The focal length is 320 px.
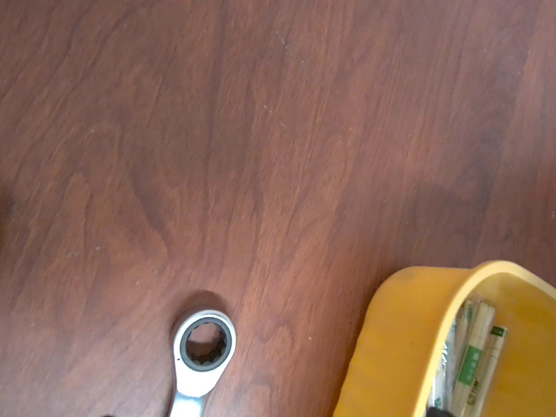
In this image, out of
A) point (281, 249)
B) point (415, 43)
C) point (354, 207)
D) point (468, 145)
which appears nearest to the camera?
point (281, 249)

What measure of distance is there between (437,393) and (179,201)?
8.49 inches

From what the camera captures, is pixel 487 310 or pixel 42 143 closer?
pixel 42 143

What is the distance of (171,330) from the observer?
15.3 centimetres

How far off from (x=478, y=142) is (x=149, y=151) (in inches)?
9.62

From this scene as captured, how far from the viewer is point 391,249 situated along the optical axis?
0.709ft

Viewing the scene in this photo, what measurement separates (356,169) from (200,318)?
0.411 ft

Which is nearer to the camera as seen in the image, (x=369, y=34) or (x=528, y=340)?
(x=369, y=34)

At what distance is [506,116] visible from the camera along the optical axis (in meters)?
0.272

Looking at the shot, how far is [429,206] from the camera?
0.764ft

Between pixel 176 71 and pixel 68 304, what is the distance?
0.111 m

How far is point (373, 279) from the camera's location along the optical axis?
209 mm

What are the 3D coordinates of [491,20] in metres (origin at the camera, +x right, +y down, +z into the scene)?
(0.168, -0.137, 0.262)

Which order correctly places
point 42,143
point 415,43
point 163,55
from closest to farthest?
1. point 42,143
2. point 163,55
3. point 415,43

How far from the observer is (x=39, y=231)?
0.132 meters

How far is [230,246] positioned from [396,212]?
0.391 ft

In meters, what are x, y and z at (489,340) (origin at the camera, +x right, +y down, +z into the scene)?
(0.167, 0.098, 0.241)

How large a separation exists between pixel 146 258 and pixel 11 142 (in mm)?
67

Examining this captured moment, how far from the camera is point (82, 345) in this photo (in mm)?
138

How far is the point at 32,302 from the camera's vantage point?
0.130m

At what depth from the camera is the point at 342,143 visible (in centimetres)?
19.9

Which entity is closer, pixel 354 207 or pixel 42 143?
pixel 42 143

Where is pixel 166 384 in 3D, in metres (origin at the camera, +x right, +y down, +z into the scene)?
(-0.056, 0.083, 0.152)
